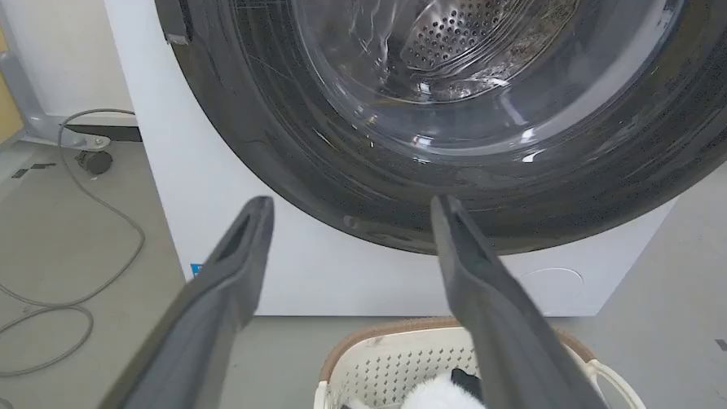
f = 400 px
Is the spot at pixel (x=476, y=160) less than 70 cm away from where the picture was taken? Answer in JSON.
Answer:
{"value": true}
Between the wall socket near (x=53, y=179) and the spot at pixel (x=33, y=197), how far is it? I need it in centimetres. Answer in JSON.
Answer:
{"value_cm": null}
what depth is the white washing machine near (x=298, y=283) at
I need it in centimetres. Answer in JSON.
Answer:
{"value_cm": 54.0}
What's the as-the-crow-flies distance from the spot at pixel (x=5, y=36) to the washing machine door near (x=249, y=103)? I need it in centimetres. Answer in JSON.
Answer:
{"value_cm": 85.0}
